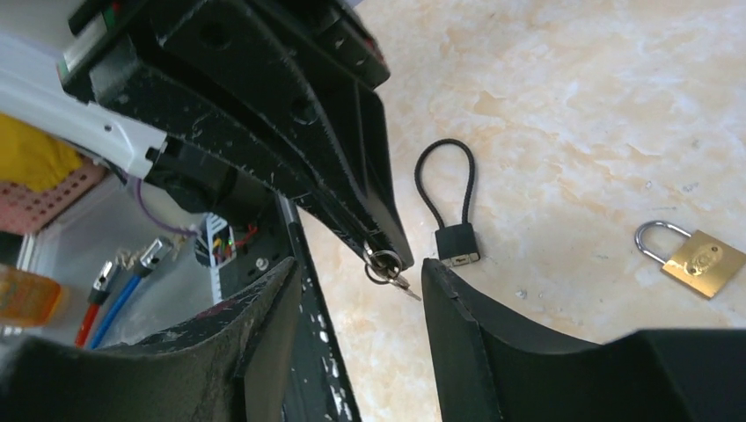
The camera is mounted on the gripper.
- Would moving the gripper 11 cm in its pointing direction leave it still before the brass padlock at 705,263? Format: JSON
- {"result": false}
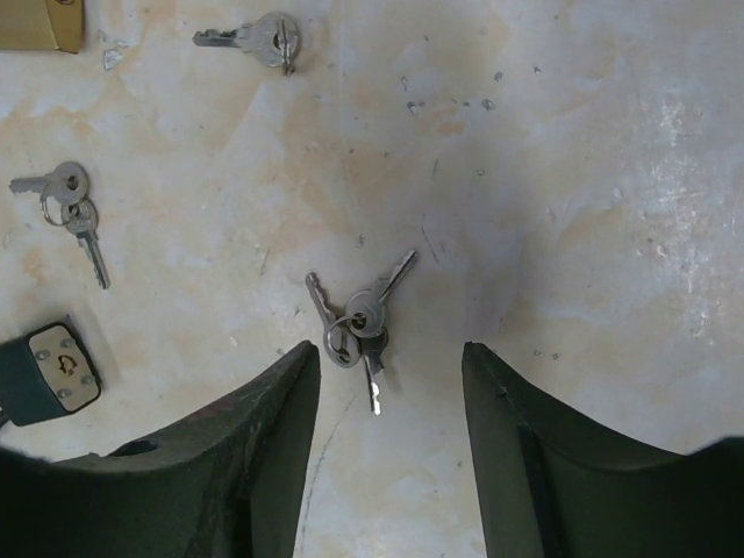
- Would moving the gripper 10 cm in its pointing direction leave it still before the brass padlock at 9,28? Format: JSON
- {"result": false}
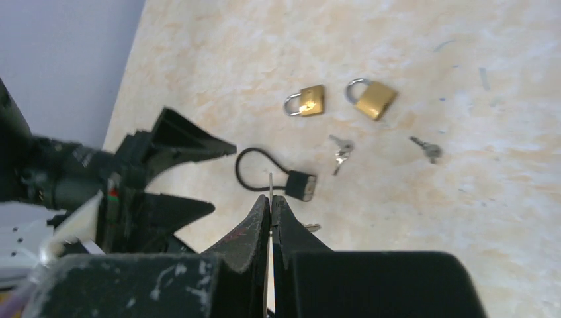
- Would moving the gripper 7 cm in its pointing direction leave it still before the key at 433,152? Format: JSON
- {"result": true}
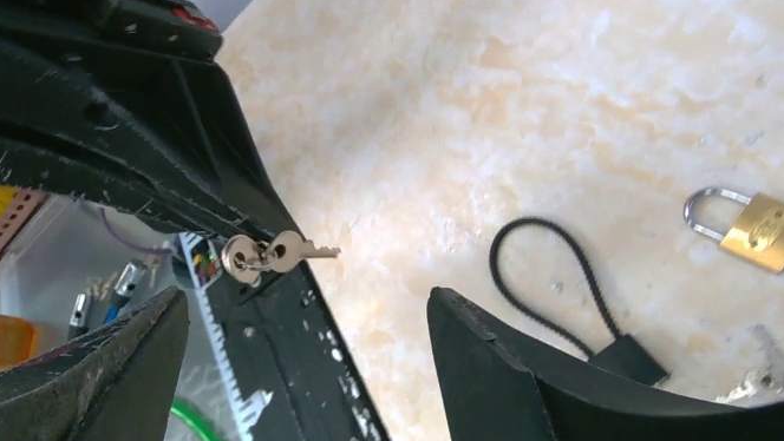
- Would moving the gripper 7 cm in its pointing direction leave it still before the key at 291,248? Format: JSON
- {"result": false}
